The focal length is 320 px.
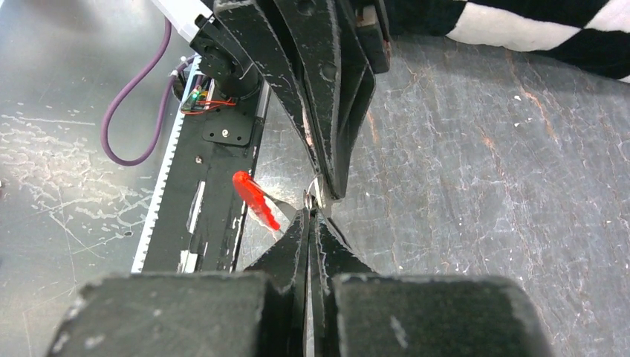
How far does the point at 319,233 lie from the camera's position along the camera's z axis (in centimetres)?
11.1

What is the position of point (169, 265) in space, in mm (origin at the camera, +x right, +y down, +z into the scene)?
(-184, 111, 410)

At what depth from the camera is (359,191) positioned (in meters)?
0.45

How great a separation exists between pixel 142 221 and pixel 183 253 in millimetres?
74

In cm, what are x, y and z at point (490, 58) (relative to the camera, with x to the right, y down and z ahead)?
(28.6, -19.6, 51.5)

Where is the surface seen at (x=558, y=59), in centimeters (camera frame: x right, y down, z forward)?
(39.1, -19.2, 50.8)

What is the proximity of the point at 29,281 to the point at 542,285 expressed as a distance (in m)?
0.66

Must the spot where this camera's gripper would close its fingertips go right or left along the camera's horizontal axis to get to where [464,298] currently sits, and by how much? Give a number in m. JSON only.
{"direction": "right", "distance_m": 0.016}

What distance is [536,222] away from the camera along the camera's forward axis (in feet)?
1.44

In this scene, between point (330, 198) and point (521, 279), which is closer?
point (330, 198)

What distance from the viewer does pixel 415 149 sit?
46.7 centimetres

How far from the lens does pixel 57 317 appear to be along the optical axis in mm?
390

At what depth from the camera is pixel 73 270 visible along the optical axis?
40.6 cm

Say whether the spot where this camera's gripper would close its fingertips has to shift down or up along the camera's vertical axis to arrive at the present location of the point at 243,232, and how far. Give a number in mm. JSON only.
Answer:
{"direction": "down", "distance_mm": 53}

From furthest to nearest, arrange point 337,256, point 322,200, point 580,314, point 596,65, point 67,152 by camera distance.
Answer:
point 596,65 → point 67,152 → point 580,314 → point 322,200 → point 337,256

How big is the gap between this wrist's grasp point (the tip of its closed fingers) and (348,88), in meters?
0.08

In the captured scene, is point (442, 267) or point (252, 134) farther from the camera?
point (252, 134)

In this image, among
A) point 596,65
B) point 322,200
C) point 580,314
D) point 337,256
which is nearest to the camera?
point 337,256

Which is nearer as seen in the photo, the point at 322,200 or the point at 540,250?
the point at 322,200

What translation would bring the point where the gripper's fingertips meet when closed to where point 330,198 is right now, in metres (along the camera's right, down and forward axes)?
(0.012, -0.005, 0.046)

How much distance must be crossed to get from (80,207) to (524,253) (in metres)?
0.60

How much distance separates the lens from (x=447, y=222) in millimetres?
436

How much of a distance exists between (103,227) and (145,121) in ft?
0.53

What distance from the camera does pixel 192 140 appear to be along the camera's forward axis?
460 millimetres

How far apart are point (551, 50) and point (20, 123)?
0.79m

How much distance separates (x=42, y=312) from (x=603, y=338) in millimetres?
693

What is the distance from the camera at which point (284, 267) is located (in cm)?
8.1
